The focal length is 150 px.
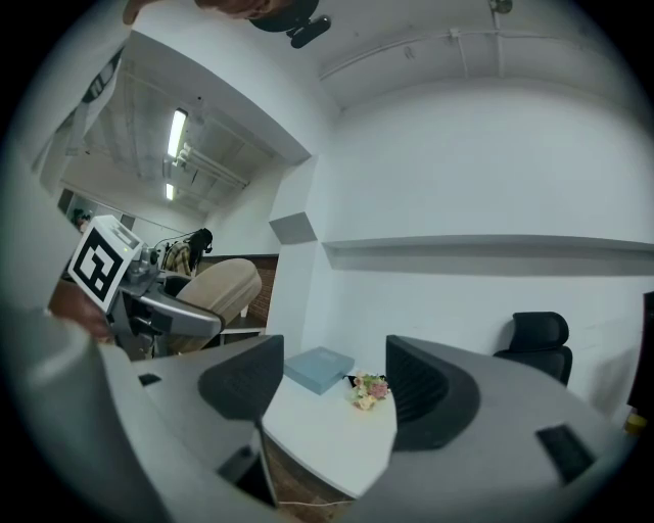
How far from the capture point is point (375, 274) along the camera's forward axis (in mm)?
935

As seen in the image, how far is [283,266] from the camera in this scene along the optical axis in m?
1.173

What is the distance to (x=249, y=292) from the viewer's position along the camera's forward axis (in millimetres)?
180

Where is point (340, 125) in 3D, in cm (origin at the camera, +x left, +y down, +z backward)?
(-12.5, -144.1, -134.2)

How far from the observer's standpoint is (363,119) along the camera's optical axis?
117.3 cm

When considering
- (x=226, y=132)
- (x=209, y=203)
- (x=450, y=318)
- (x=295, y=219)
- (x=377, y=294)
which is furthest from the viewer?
(x=209, y=203)

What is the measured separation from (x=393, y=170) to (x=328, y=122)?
1.016 meters

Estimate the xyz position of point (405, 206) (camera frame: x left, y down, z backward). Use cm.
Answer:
(-41.1, -28.4, -76.1)

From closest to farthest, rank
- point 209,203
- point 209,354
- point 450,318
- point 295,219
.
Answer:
1. point 209,354
2. point 450,318
3. point 295,219
4. point 209,203

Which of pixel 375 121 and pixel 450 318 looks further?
pixel 375 121

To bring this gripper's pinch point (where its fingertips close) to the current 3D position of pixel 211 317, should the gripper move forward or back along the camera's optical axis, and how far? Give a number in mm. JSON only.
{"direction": "forward", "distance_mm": 27}

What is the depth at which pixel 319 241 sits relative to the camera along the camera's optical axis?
1025 mm

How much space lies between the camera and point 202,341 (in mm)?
134

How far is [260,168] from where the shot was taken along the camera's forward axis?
8.176 ft

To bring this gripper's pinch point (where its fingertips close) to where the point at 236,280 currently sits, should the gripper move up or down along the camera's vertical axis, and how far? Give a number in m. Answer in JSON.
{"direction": "up", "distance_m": 0.027}

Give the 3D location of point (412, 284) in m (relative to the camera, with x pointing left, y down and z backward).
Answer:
(-0.464, 0.141, -0.794)

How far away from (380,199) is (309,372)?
38.60 inches

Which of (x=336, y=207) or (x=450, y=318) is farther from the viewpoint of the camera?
(x=336, y=207)

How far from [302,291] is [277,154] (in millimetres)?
2407

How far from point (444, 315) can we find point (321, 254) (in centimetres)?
81.1

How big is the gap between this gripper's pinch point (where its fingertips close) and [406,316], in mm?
829

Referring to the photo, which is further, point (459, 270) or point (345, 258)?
point (345, 258)

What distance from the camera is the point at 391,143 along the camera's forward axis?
3.009ft

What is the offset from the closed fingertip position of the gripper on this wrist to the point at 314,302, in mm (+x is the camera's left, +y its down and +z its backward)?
(89, 228, -862)

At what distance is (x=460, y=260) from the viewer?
678 millimetres

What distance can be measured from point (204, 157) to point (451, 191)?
131.11 inches

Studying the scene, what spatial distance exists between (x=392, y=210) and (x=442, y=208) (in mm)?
262
